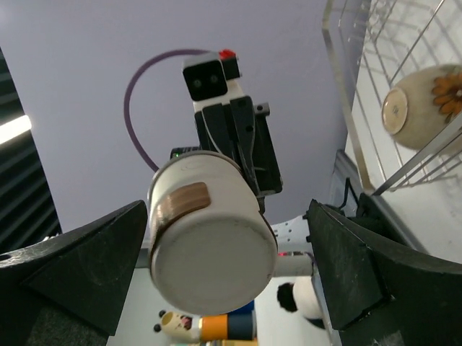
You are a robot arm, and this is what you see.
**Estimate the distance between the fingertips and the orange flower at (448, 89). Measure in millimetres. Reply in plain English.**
From the fingertips, the distance to the orange flower at (448, 89) comes to 318 mm.

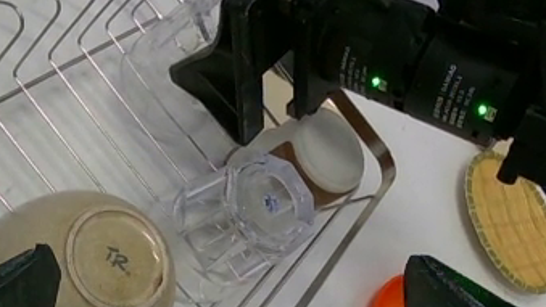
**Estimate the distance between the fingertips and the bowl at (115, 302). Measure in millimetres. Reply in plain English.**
From the fingertips, the distance to the bowl at (115, 302) comes to 184 mm.

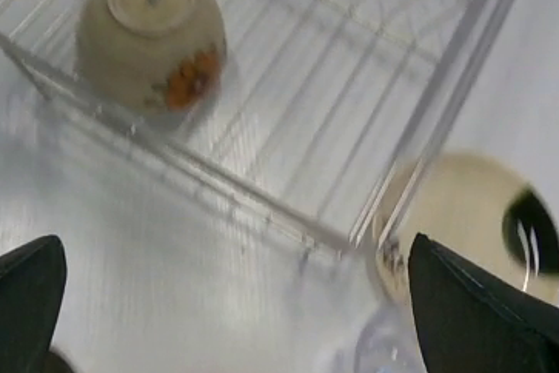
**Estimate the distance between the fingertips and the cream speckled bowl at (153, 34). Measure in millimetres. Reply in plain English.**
From the fingertips, the distance to the cream speckled bowl at (153, 34) comes to 293 mm.

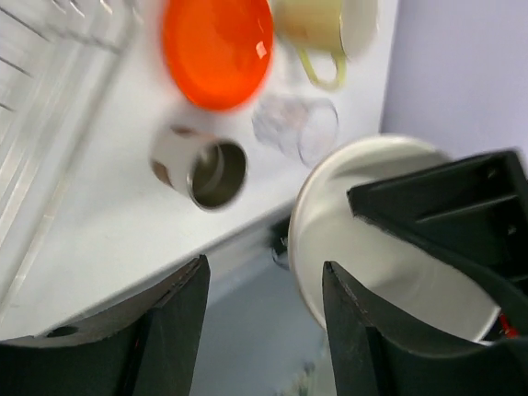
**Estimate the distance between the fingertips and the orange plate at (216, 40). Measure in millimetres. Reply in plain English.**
From the fingertips, the distance to the orange plate at (216, 40) comes to 336 mm.

